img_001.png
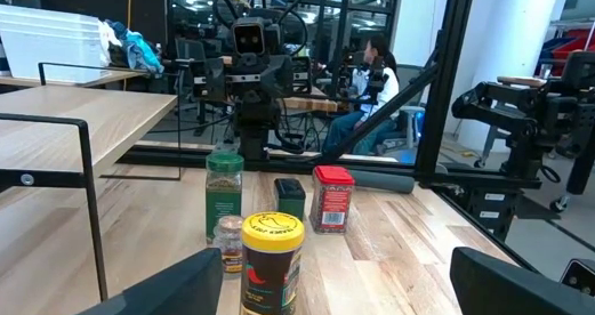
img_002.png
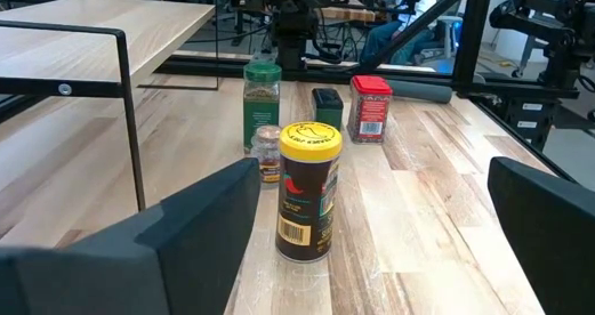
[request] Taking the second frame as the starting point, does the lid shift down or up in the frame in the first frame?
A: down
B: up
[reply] A: down
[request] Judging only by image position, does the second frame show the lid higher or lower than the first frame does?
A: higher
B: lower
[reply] A: higher
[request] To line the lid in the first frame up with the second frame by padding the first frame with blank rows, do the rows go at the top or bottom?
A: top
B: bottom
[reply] B: bottom
